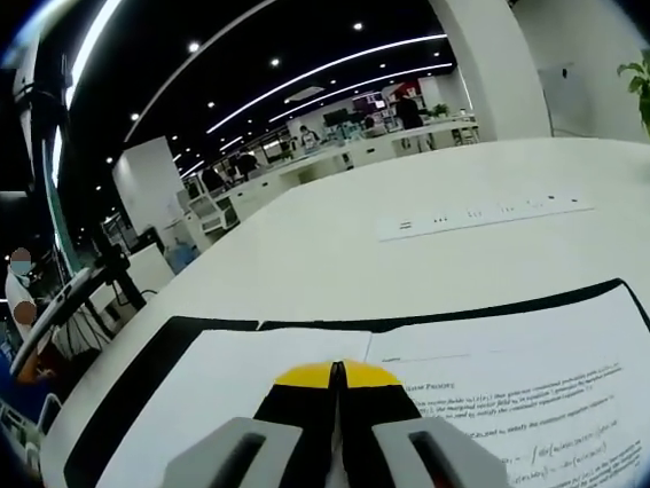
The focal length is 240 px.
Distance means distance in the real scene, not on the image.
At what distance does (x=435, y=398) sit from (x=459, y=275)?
10.9 centimetres

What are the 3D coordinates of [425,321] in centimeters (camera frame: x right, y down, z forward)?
(6.4, 4.9, 13.9)

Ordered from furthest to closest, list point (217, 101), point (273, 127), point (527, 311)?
point (273, 127)
point (217, 101)
point (527, 311)

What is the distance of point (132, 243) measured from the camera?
346.7cm

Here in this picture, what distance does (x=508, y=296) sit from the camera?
0.409 ft

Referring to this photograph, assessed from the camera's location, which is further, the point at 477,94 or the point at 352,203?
the point at 477,94

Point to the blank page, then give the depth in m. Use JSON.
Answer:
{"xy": [221, 402], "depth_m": 0.127}

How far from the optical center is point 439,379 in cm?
9.1

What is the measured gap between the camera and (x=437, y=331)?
0.120 meters

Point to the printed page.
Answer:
(530, 402)

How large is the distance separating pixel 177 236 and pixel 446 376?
443.0cm

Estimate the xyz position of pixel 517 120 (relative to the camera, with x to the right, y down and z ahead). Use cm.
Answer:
(187.0, -126.2, 158.5)

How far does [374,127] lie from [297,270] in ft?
12.950

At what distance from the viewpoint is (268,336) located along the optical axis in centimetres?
18.0

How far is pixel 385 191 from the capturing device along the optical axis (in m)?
0.443

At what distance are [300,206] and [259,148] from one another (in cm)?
553.9

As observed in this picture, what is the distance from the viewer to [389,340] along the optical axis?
128 millimetres

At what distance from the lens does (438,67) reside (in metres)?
4.482

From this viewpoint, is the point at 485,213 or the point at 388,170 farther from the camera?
the point at 388,170
